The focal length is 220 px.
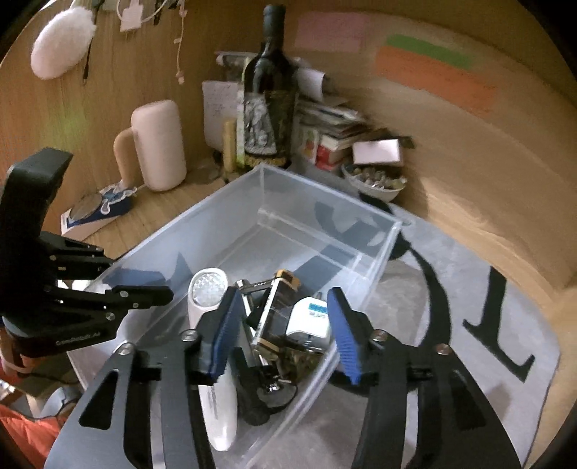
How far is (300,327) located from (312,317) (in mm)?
11

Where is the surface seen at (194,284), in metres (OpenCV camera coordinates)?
(-0.073, 0.037, 0.171)

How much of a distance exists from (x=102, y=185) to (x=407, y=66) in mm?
558

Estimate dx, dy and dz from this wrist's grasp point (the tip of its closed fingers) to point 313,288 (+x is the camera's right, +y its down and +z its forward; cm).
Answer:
(2.9, 1.2, 8.8)

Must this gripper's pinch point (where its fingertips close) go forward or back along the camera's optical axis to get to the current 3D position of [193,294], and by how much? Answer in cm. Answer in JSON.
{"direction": "forward", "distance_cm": 3.5}

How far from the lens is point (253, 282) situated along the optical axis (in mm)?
220

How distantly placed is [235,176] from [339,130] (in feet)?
0.655

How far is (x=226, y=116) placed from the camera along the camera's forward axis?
14.11 inches

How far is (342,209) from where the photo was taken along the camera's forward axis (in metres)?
0.212

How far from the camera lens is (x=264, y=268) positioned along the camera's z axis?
9.17 inches

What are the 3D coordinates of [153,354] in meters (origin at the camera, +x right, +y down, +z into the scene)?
(-0.049, 0.044, 0.066)

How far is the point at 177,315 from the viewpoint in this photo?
18.5 centimetres

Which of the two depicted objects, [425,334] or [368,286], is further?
[425,334]

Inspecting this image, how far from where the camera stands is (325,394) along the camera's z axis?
14.5 cm

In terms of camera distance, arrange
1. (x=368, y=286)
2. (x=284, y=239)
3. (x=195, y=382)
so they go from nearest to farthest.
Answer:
(x=195, y=382)
(x=368, y=286)
(x=284, y=239)

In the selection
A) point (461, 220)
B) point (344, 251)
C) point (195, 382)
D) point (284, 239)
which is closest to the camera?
point (195, 382)

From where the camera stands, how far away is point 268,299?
0.175 meters

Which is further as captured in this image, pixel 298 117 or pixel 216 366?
pixel 298 117

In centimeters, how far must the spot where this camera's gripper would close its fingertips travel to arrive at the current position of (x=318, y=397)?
9.3

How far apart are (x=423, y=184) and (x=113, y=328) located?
0.444 m

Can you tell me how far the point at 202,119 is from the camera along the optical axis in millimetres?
379

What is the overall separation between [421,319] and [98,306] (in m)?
0.288

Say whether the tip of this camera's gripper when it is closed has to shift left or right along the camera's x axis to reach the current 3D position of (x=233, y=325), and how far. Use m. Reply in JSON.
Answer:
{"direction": "left", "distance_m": 0.025}

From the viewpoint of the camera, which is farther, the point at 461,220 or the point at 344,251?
the point at 461,220

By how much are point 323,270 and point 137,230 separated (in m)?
0.264

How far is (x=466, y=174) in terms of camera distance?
0.843 ft

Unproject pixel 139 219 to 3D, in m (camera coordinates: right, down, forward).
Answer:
(-0.224, -0.032, 0.295)
